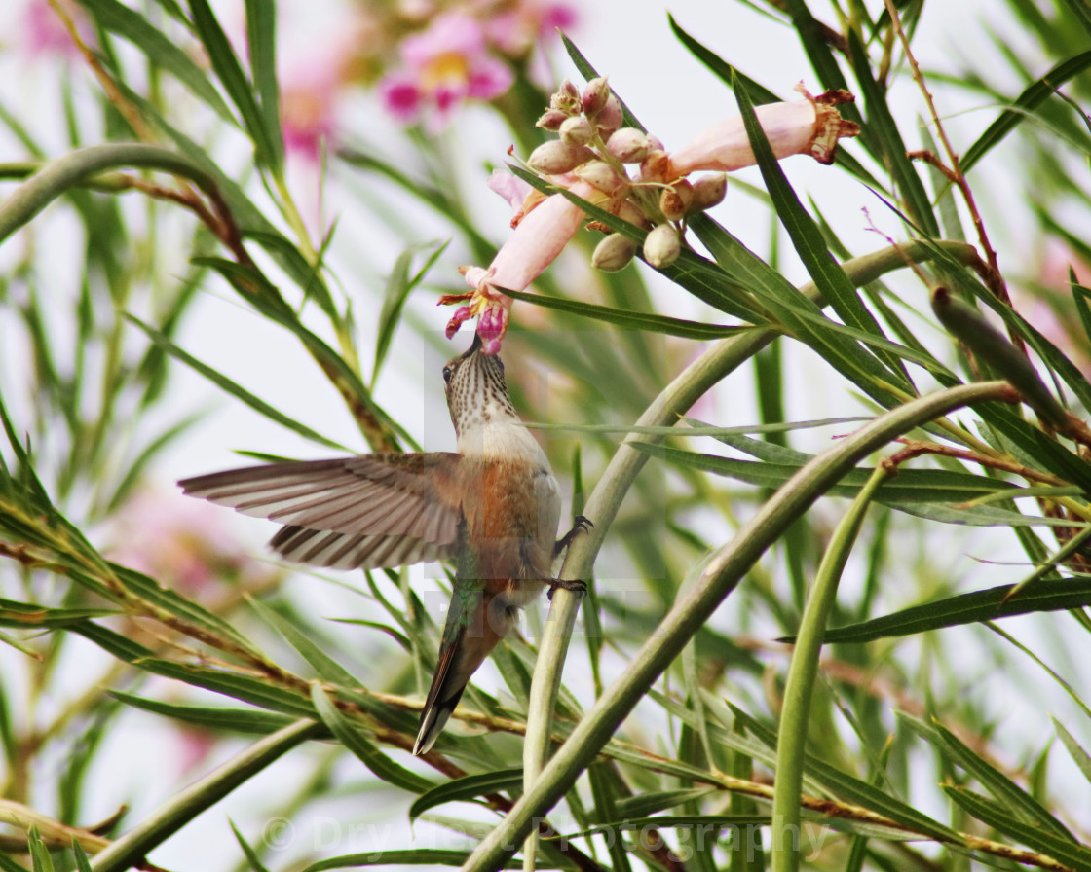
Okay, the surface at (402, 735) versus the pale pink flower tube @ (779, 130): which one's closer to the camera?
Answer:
The pale pink flower tube @ (779, 130), I think.
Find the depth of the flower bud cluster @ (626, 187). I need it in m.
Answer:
Somewhere near 0.281 m.
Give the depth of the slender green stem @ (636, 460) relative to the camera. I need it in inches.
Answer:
Estimated at 11.2 in.
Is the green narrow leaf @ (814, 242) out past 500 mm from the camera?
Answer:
No
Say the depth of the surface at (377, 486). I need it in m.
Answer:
About 0.372 m.
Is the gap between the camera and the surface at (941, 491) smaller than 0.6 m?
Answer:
Yes
